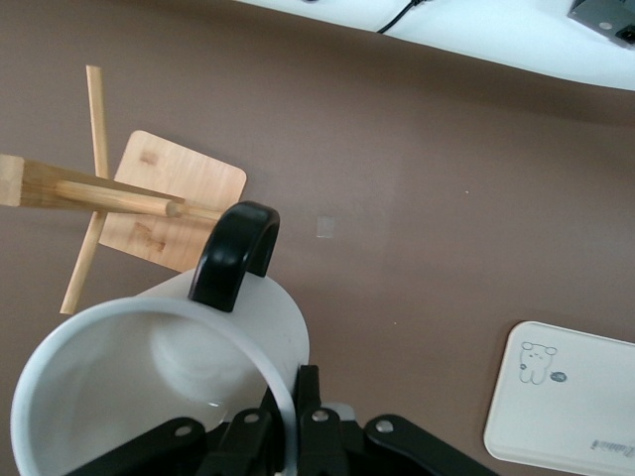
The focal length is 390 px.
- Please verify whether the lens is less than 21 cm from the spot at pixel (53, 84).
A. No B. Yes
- A
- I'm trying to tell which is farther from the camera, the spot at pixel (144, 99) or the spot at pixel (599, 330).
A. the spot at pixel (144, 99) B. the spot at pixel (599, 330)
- B
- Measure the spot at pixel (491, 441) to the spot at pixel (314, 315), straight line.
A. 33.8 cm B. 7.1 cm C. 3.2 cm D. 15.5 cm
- A
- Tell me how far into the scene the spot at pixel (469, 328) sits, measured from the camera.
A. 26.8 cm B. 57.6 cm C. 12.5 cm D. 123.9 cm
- B
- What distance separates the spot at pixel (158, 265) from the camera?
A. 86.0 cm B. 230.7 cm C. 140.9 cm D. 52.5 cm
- D
